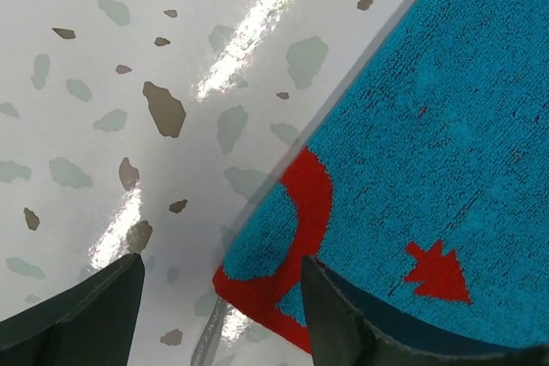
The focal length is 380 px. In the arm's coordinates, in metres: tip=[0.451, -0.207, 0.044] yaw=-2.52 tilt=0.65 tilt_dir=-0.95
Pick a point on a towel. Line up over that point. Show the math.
Towel: at (415, 192)
Spot straight below the gripper: (223, 240)
Offset right in the image ≈ 0.085 m
Offset up in the image ≈ 0.023 m
Image right, in the arm's axes = (cos(yaw), sin(yaw)) = (cos(-2.52), sin(-2.52)) = (-0.813, -0.582)
Image up, in the arm's axes = (-sin(yaw), cos(yaw)) = (0.582, -0.813)
Move = offset right × image right + offset up × image up = 0.085 × (-0.813, -0.582) + 0.023 × (0.582, -0.813) = (-0.056, -0.068) m
New position = tip + move = (0.451, -0.207) + (-0.056, -0.068) = (0.395, -0.275) m
Distance to move = √((-0.056)² + (-0.068)²) = 0.088 m
Lined up before the move (within 0.02 m)? 0.088 ≥ 0.02, so no
